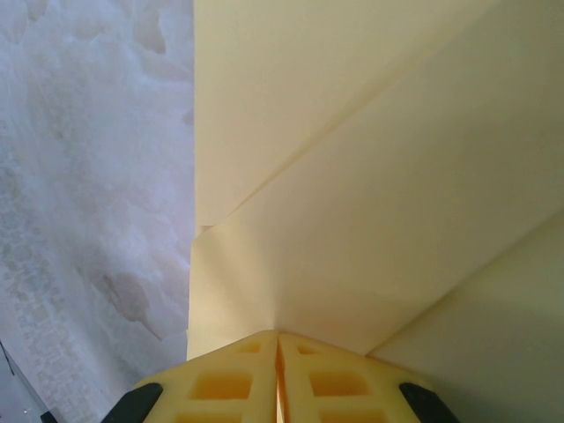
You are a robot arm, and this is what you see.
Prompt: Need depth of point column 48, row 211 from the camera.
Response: Depth: 188 mm.

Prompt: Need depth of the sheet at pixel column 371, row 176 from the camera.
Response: Depth: 62 mm.

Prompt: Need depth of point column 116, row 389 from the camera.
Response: Depth: 205 mm.

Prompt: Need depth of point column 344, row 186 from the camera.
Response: Depth: 67 mm.

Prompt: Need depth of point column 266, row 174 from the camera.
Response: Depth: 78 mm.

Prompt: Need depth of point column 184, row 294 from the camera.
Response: Depth: 118 mm.

